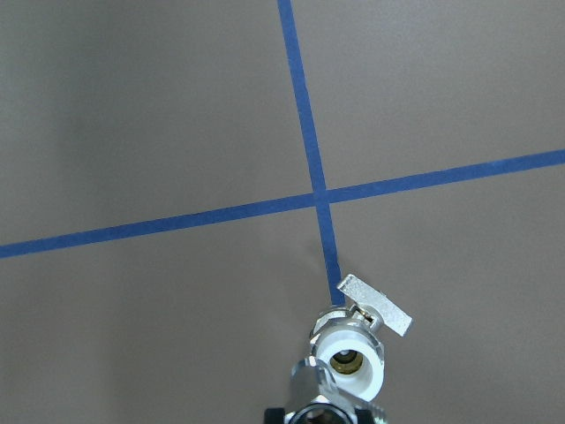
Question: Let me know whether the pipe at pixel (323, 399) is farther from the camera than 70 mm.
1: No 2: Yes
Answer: 2

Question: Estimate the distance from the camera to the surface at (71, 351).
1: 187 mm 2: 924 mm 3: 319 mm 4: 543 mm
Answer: 3

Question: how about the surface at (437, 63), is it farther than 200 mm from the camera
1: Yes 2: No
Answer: 1

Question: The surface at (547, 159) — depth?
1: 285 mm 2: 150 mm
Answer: 1

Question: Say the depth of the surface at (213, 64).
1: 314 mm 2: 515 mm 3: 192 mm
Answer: 1

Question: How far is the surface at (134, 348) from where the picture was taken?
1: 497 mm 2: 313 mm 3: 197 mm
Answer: 2

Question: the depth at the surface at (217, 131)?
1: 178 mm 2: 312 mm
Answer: 2

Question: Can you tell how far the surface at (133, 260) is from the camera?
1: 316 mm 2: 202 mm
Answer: 1

